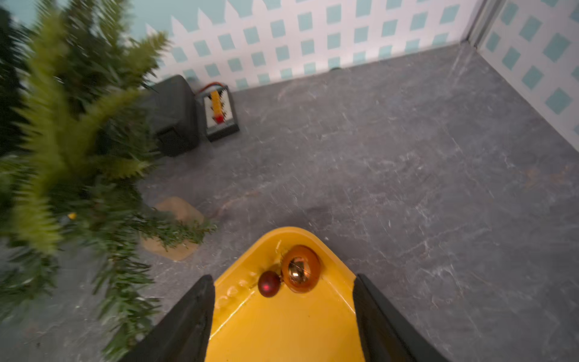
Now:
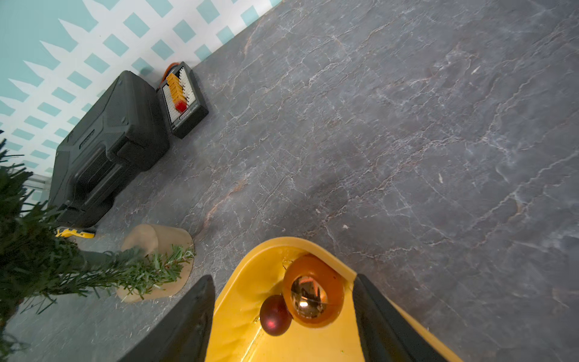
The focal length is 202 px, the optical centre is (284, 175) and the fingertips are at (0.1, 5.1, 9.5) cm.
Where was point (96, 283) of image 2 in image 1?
[140, 228]
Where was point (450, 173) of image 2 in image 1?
[395, 222]
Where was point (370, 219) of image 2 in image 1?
[343, 237]
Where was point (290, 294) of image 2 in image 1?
[287, 267]
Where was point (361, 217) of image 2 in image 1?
[337, 235]
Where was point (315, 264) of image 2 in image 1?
[307, 252]
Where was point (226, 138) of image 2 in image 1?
[250, 154]
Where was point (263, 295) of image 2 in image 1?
[261, 269]
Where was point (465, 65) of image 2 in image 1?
[415, 162]
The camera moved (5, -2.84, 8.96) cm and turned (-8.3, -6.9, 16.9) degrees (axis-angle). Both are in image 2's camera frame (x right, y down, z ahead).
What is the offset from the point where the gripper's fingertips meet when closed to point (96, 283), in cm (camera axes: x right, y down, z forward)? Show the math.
Same point in image 1: (140, 228)
Lens distortion: small
Without the rotation = (140, 228) rotated by (8.3, 6.9, -16.9) degrees = (193, 227)
Disparity in x = 193 - 96 = 97 px
Pixels from centre = 193 - 284 = -91 px
Depth = (focal length · move right - pixels from centre · move ahead) / disparity = (202 · 5 - (-91) · 8.96) / 97 = (1010 - (-815.36)) / 97 = 1825.36 / 97 = 18.8 cm
Right of the camera ≈ -17.5 cm
Down from the camera ≈ 9.3 cm
Offset = (right, down, depth) - fingertips = (-17.5, 9.3, 18.8) - (0.1, 5.1, 9.5) = (-17.6, 4.2, 9.3) cm
Would closing now pinch that exact spot? no
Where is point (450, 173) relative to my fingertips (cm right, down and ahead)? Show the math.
Same point in image 1: (395, 222)
Lens distortion: small, but non-square pixels can throw off triangulation
Depth by eye ≈ 16.6 cm
Right of the camera = (x - centre x) · depth / focal length = (450 - 284) · 16.6 / 202 = 13.6 cm
Down from the camera = (y - centre y) · depth / focal length = (173 - 175) · 16.6 / 202 = -0.2 cm
Offset = (right, down, depth) - fingertips = (13.6, -0.2, 16.6) - (0.1, 5.1, 9.5) = (13.5, -5.3, 7.1) cm
Would closing now pinch that exact spot? no
